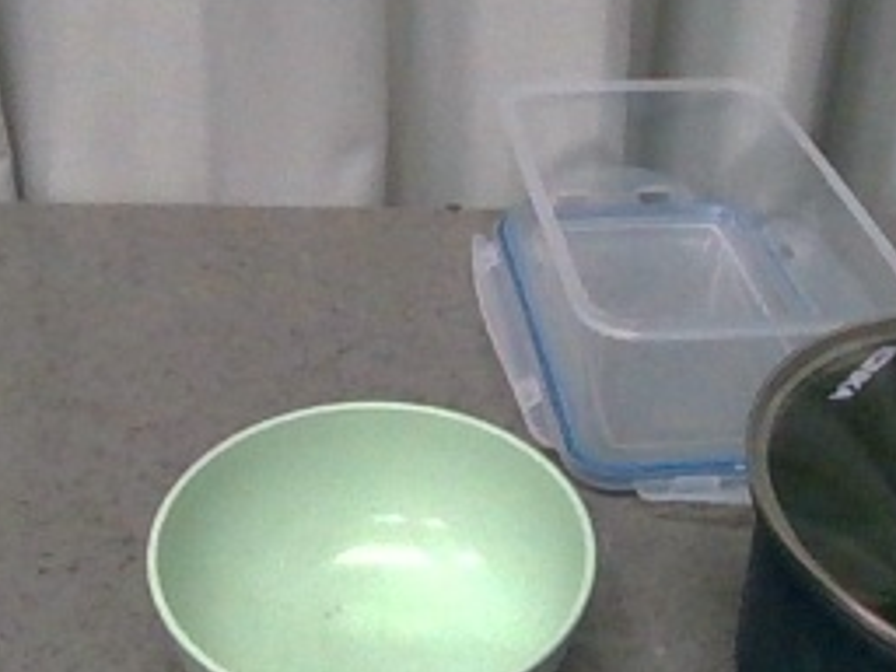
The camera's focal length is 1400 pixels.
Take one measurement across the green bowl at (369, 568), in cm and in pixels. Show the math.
Real span ≈ 13.1 cm
Edges: (152, 588), (589, 588)
Span in the image = 589 - 152 = 437 px
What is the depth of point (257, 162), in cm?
71.8
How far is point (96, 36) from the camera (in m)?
0.686
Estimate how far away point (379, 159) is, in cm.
72.6
